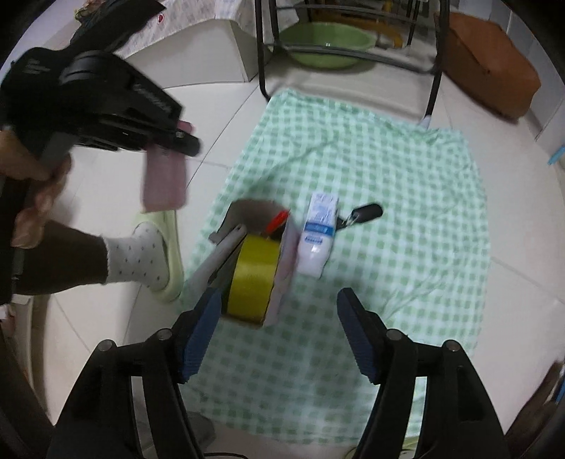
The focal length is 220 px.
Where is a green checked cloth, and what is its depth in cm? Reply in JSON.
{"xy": [289, 381], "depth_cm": 30.1}
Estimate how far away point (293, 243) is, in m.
0.323
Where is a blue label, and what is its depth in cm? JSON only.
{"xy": [310, 227], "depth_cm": 32.6}
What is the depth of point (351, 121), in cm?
43.6
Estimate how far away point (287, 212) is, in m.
0.277
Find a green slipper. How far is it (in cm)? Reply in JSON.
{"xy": [163, 220], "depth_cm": 38.6}
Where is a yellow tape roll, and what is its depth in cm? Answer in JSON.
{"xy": [256, 268], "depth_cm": 23.9}
